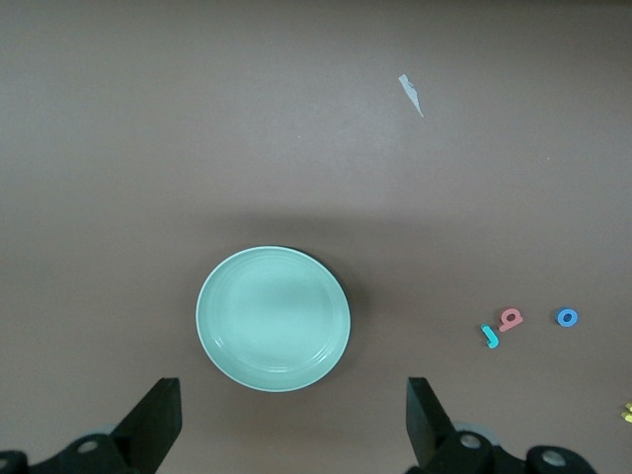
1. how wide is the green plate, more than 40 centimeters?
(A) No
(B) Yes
A
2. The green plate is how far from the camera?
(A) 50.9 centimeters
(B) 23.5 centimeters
A
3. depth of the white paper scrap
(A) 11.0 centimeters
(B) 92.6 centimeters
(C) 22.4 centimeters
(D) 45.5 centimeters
D
